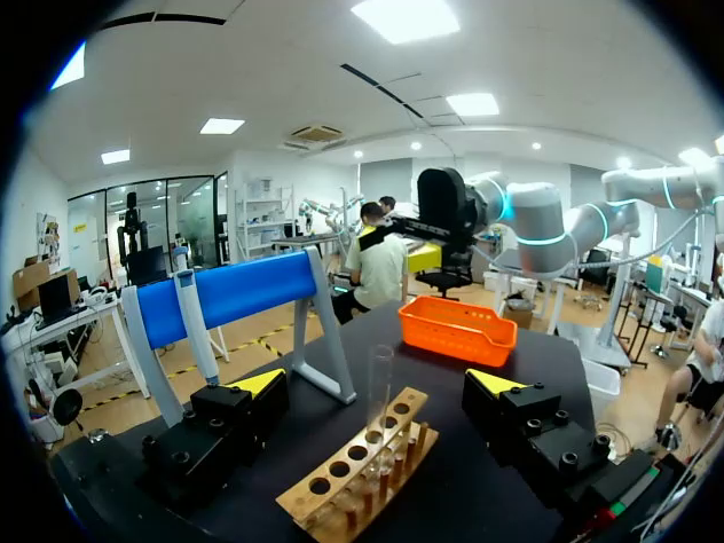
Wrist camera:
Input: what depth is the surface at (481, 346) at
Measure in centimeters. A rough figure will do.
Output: 47 cm
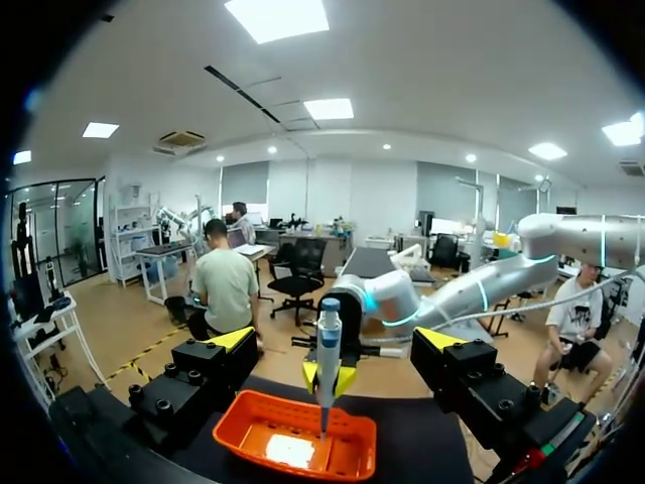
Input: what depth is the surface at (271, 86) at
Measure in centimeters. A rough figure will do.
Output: 176 cm
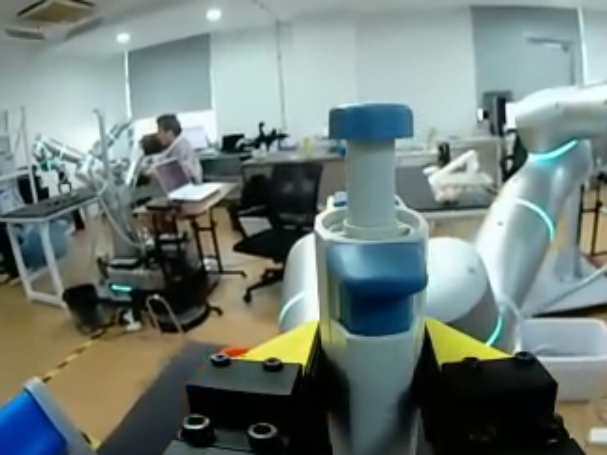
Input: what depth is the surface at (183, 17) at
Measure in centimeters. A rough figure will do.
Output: 420 cm
